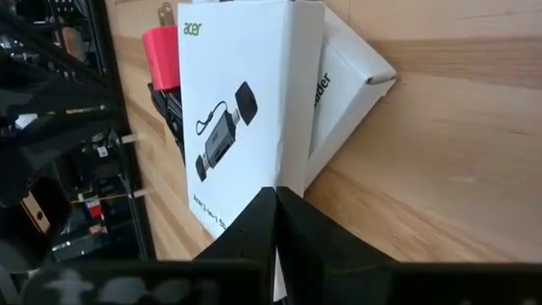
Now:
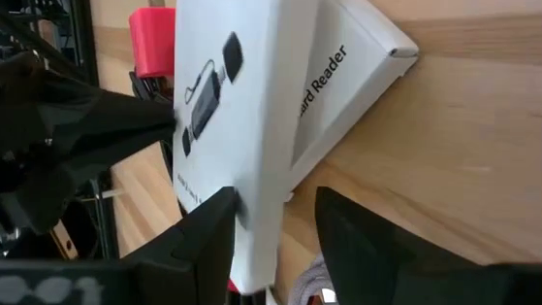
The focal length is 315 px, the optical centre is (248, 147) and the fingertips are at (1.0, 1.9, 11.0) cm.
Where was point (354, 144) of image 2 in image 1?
[352, 153]
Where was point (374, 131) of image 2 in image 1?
[368, 142]
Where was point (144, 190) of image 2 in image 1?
[171, 190]
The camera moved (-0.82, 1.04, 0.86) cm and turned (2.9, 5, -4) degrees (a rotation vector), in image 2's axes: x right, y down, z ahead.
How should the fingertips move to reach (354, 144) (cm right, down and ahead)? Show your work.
In image 1: (352, 153)
Lens distortion: small
Without the rotation = (352, 153) rotated by (-2.9, -5, 4) degrees = (321, 175)
Parallax in x = 321 - 354 = -33 px
Pixels from centre = 321 - 248 = 73 px
Depth = (focal length · move right - pixels from centre · move ahead) / parallax = (315 · (-0.82) - 73 · 0.86) / (-33) = (-258.3 - 62.78) / (-33) = -321.08 / (-33) = 9.7 cm
Right of the camera = (x - centre x) · depth / focal length = (354 - 248) · 9.7 / 315 = 3.3 cm
Down from the camera = (y - centre y) · depth / focal length = (144 - 147) · 9.7 / 315 = -0.1 cm
From the fingertips = (right, down, depth) - fingertips = (3.3, -0.1, 9.7) - (1.0, 1.9, 11.0) = (2.3, -2.0, -1.3) cm
Between the fingers? no
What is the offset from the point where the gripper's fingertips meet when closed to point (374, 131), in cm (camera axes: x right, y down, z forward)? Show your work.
In image 1: (368, 142)
Lens distortion: small
Without the rotation = (368, 142) rotated by (-2.9, -5, 4) degrees = (337, 165)
Parallax in x = 337 - 374 = -37 px
Pixels from centre = 337 - 248 = 89 px
Depth = (focal length · move right - pixels from centre · move ahead) / parallax = (315 · (-0.82) - 89 · 0.86) / (-37) = (-258.3 - 76.54) / (-37) = -334.84 / (-37) = 9.0 cm
Right of the camera = (x - centre x) · depth / focal length = (374 - 248) · 9.0 / 315 = 3.6 cm
Down from the camera = (y - centre y) · depth / focal length = (131 - 147) · 9.0 / 315 = -0.5 cm
From the fingertips = (right, down, depth) - fingertips = (3.6, -0.5, 9.0) - (1.0, 1.9, 11.0) = (2.6, -2.4, -2.0) cm
Between the fingers? no
